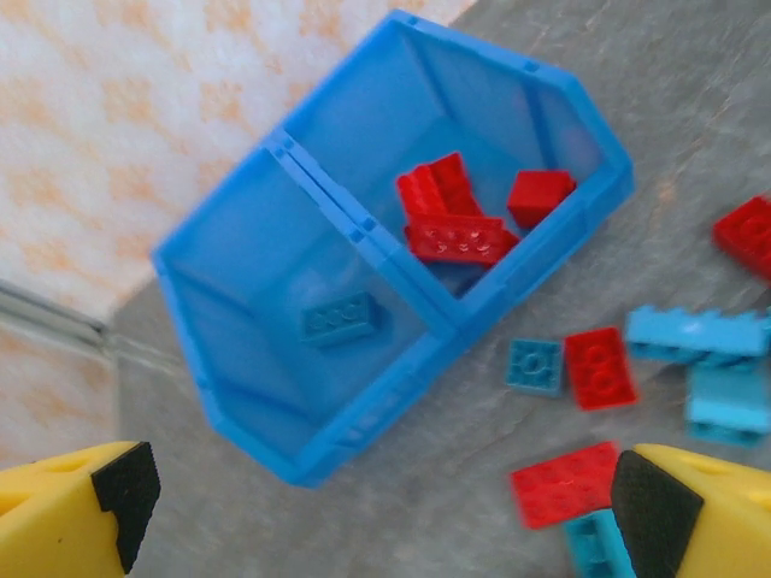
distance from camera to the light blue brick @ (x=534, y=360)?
0.308 meters
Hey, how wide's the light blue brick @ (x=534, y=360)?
0.033 meters
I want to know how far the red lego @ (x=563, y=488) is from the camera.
0.267 meters
